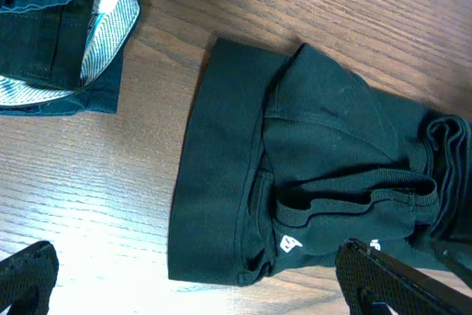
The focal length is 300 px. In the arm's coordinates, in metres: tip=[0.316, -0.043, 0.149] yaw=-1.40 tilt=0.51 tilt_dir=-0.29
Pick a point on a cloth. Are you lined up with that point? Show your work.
Cloth: pixel (325, 163)
Where the gripper would land: (151, 188)
Gap right in the picture ~ 0.155 m
Gap up in the picture ~ 0.022 m
Picture right, in the arm's axes = (cos(yaw), sin(yaw)) = (cos(-1.40), sin(-1.40)) = (0.170, -0.985)
Picture up, in the arm's axes = (-sin(yaw), cos(yaw)) = (0.985, 0.170)
Move = gap right * picture right + gap up * picture up = 0.155 * (0.170, -0.985) + 0.022 * (0.985, 0.170) = (0.048, -0.149) m
Target = tip + move = (0.316, -0.043) + (0.048, -0.149) = (0.364, -0.192) m
Distance to move = sqrt(0.048**2 + (-0.149)**2) = 0.157 m
Lined up (within 0.02 m)? 0.157 >= 0.02, so no
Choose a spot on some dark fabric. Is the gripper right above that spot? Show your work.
Dark fabric: pixel (25, 47)
Where the gripper would land: (151, 188)
Gap right in the picture ~ -0.078 m
Gap up in the picture ~ 0.090 m
Picture right, in the arm's axes = (cos(yaw), sin(yaw)) = (cos(-1.40), sin(-1.40)) = (0.170, -0.985)
Picture up, in the arm's axes = (-sin(yaw), cos(yaw)) = (0.985, 0.170)
Move = gap right * picture right + gap up * picture up = -0.078 * (0.170, -0.985) + 0.090 * (0.985, 0.170) = (0.075, 0.092) m
Target = tip + move = (0.316, -0.043) + (0.075, 0.092) = (0.391, 0.049) m
Distance to move = sqrt(0.075**2 + 0.092**2) = 0.119 m
Lined up (within 0.02 m)? 0.119 >= 0.02, so no
